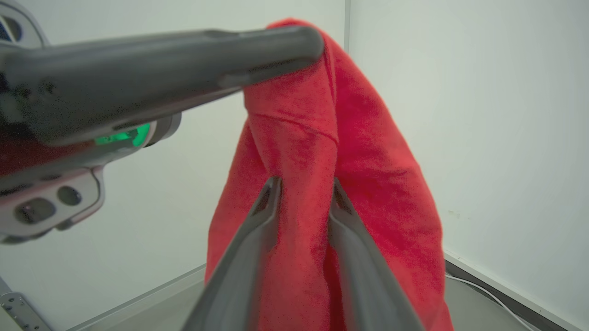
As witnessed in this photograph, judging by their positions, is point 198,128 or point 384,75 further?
point 384,75

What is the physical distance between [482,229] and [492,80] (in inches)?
13.15

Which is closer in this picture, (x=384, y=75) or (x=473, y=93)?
(x=473, y=93)

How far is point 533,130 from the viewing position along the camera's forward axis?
40.9 centimetres

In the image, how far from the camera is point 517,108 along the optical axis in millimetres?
422

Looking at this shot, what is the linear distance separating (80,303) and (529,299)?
1.036 meters

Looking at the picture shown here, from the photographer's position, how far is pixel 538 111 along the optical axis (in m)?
0.397

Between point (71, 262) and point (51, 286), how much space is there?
0.066m

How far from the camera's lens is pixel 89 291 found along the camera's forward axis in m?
0.527

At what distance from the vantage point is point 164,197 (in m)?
0.560

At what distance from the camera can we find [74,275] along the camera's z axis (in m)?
0.500

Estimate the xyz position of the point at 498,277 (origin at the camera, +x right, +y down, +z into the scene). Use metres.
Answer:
(0.480, 0.268, 0.512)

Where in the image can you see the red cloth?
(306, 184)

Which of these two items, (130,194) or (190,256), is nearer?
(130,194)

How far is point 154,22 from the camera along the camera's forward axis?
0.445 m

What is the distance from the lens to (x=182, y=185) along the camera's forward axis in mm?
570

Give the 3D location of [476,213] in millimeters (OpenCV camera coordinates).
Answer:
(431, 116, 526)

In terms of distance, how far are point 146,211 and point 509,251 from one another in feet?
2.765
